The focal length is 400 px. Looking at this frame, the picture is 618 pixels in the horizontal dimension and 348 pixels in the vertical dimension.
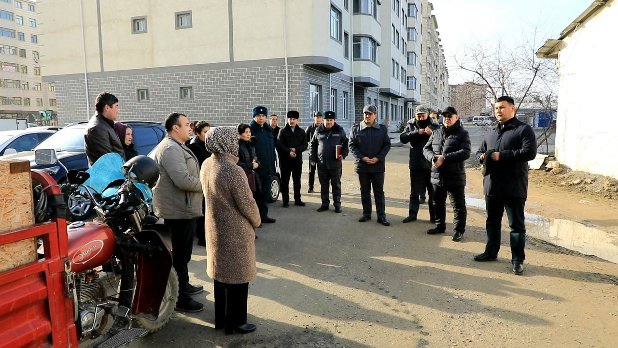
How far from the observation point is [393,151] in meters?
21.5

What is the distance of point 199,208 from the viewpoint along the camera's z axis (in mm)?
3979

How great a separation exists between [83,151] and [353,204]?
5389 millimetres

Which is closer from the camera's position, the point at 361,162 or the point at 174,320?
the point at 174,320

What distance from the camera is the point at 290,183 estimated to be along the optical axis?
37.8 feet

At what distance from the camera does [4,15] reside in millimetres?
66625

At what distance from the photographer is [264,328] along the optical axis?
360 cm

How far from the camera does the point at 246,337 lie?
3479 millimetres

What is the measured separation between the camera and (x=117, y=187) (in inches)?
125

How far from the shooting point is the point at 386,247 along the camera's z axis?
5852 millimetres

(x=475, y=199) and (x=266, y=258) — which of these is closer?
(x=266, y=258)

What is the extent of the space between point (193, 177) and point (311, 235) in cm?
297

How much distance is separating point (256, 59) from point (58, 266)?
17014mm

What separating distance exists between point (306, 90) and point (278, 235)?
1270 cm

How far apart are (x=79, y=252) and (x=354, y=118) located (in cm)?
2518

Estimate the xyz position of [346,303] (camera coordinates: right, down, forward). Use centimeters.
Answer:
(38, 132, 412)

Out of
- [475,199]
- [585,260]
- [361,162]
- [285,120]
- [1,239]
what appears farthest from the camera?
[285,120]

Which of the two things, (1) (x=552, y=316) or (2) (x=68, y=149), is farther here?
(2) (x=68, y=149)

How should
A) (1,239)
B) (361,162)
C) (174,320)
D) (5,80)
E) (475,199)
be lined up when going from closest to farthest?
(1,239) → (174,320) → (361,162) → (475,199) → (5,80)

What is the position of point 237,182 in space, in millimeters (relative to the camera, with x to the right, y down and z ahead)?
(-575, 72, 3240)

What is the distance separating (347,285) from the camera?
4555 mm

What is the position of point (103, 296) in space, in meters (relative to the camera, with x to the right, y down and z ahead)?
(-1.47, 0.88, 2.90)

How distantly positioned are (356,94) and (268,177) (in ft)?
70.2
